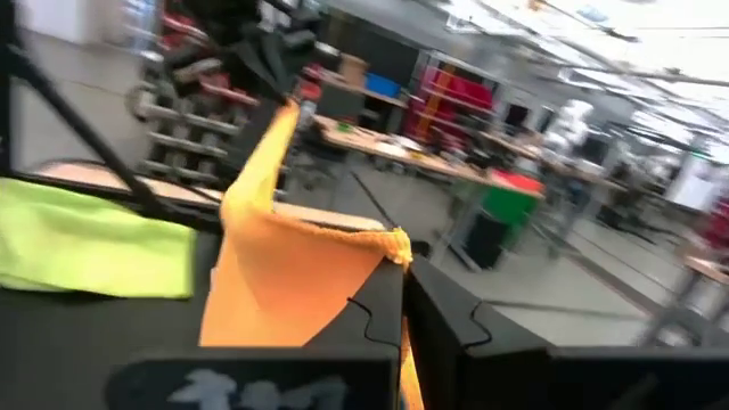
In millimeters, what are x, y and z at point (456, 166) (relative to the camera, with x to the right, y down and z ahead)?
(648, -291, 2637)

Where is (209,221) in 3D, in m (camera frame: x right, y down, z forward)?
(-0.290, 0.026, 0.678)

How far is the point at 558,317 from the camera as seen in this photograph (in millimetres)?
2771

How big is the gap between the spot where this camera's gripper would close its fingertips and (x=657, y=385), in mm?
76

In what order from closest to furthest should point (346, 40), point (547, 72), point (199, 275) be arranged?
point (199, 275)
point (346, 40)
point (547, 72)

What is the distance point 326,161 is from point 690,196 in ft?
15.713

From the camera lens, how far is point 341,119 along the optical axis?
2.504m

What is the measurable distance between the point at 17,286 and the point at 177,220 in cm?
25.2

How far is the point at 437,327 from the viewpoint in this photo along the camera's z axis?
0.071 meters

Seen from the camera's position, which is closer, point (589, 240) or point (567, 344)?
point (567, 344)

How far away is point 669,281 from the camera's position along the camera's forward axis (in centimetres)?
413.4

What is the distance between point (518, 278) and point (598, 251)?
2.003 m

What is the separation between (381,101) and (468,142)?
1900mm

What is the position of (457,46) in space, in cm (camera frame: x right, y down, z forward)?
(115.4, -203.6, 461.2)

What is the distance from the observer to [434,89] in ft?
14.333

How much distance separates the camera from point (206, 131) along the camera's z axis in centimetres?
198.6

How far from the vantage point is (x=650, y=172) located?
471.3 cm

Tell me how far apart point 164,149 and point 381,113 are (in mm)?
2873

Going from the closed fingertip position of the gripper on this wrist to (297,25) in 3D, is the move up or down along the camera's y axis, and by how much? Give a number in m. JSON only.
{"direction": "up", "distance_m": 0.233}

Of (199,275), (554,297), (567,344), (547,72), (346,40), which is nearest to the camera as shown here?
(199,275)

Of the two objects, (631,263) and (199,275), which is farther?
(631,263)

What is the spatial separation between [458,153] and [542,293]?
56.26 inches

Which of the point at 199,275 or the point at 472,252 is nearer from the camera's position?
the point at 199,275

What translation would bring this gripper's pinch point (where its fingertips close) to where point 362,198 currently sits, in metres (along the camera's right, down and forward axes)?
(-0.040, -0.102, 3.431)

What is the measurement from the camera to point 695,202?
465.3 centimetres

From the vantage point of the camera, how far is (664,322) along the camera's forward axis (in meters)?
2.244

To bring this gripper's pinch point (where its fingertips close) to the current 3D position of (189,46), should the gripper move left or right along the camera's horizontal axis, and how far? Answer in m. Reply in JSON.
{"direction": "left", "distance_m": 0.187}
